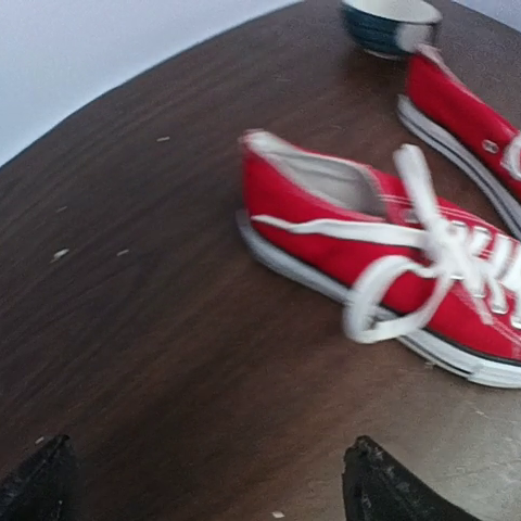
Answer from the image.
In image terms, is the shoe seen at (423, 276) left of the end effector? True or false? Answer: false
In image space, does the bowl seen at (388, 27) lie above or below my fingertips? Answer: above
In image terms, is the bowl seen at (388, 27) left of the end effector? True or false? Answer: false
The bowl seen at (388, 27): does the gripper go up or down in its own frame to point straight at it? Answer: up
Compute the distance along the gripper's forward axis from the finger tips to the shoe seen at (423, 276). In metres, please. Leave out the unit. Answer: 0.082
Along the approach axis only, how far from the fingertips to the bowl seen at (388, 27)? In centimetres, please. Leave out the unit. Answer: 29.8
